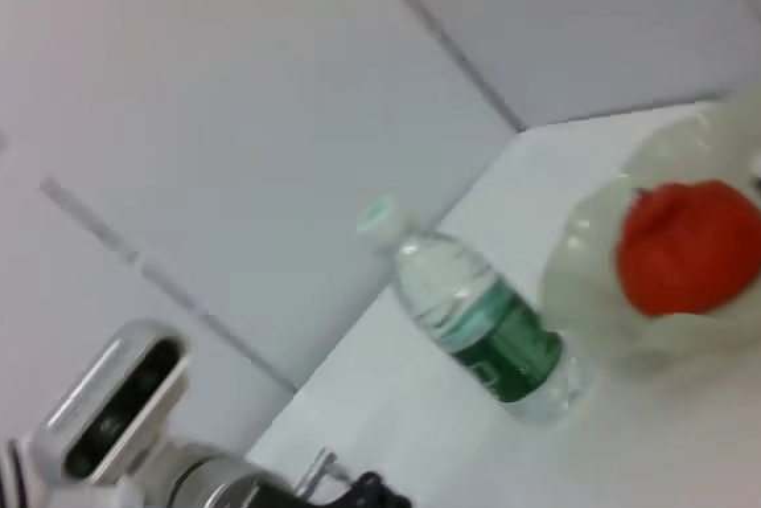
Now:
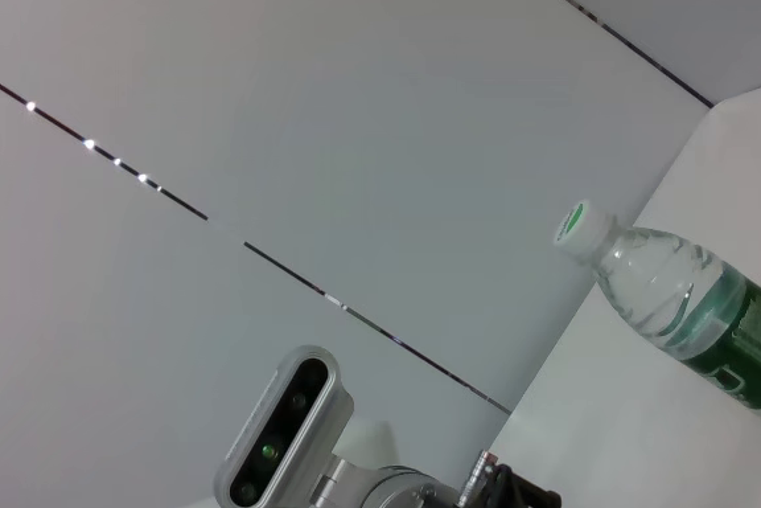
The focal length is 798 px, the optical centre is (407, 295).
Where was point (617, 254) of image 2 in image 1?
[408, 250]
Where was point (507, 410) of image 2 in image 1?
[294, 388]
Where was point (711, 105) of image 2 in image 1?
[520, 130]
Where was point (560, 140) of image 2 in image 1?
[381, 139]
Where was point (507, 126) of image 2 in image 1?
[334, 115]
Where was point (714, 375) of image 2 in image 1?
[473, 368]
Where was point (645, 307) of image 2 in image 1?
[426, 301]
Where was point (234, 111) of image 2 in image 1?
[51, 43]
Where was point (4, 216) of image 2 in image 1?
out of view
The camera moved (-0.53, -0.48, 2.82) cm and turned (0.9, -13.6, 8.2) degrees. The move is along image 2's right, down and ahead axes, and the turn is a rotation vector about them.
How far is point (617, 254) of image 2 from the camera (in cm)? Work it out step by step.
Same point in image 1: (408, 250)
Lens distortion: small
Corrected for the turn = (408, 250) rotated by (-0.9, 13.6, -8.2) degrees = (595, 248)
Shift in x = 595 − 617 = -22 px
Pixels from centre = 595 − 407 = 188 px
Depth = (focal length × move right − pixels from centre × move ahead) / shift = (798 × (-0.53) − 188 × 2.82) / (-22) = (-422.94 − 530.16) / (-22) = -953.1 / (-22) = 43.3 cm
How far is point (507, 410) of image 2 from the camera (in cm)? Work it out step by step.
Same point in image 1: (294, 388)
Lens distortion: small
Corrected for the turn = (294, 388) rotated by (-0.9, 13.6, -8.2) degrees = (499, 402)
Shift in x = 499 − 507 = -8 px, too small to triangulate
Depth by eye ≈ 90.0 cm
